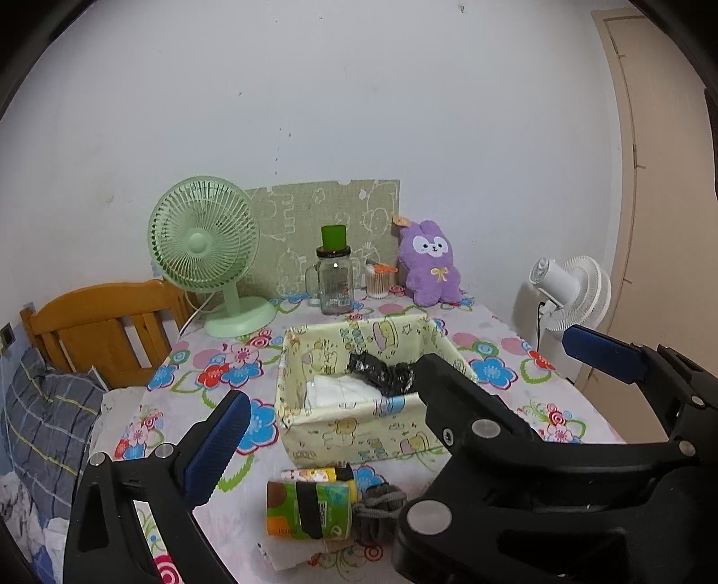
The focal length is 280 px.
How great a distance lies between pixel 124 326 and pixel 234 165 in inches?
23.29

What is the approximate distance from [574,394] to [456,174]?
604mm

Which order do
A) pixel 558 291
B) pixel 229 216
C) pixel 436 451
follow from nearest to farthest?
1. pixel 436 451
2. pixel 229 216
3. pixel 558 291

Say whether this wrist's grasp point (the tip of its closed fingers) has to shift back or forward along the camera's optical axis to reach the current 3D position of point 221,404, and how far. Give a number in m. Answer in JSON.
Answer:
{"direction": "back", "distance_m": 0.036}

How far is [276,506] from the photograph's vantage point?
185 mm

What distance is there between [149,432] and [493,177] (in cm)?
97.6

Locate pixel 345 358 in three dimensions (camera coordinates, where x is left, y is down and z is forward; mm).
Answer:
(23, 60, 375)

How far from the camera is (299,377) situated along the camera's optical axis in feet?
1.11

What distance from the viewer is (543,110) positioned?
57.9 centimetres

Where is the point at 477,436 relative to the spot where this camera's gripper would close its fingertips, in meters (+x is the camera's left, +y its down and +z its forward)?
(-0.027, -0.007, -0.075)

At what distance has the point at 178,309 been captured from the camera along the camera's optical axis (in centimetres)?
61.6

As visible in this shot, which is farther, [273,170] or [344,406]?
[273,170]

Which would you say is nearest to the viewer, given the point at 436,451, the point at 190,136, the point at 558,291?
the point at 436,451

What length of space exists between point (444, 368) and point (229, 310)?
57.5 cm

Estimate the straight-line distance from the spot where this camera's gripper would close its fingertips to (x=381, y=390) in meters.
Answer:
0.22

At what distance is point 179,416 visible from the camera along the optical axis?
1.064 ft

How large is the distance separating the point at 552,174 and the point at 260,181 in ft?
3.00

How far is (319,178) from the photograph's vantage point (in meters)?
0.60

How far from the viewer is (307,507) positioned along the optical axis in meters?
0.19

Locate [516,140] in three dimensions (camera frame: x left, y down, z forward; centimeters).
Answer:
(-47.2, -53.1, 62.4)

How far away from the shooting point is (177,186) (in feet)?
1.15

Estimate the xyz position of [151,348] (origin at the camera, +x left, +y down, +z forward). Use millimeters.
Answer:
(637, 104, 653)

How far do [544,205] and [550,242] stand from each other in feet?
0.46

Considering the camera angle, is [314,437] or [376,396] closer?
[314,437]

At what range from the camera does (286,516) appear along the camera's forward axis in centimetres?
18.1

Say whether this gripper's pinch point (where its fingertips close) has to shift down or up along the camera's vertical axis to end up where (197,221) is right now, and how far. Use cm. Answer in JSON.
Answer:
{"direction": "up", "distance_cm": 18.7}

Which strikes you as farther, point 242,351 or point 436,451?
point 242,351
